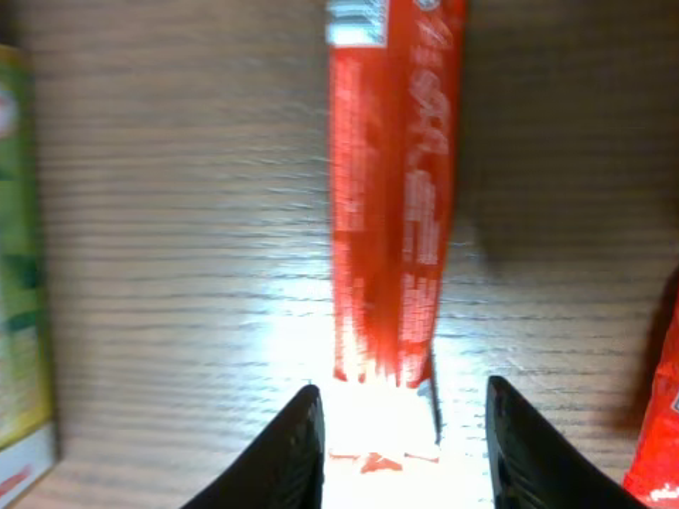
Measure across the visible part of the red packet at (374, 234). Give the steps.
Real size: about 2.8 cm
Edge pixels: (333, 234), (448, 234)
Size in pixels = 448 - 333 = 115 px
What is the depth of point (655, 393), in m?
0.112
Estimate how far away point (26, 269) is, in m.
0.130
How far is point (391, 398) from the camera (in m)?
0.116
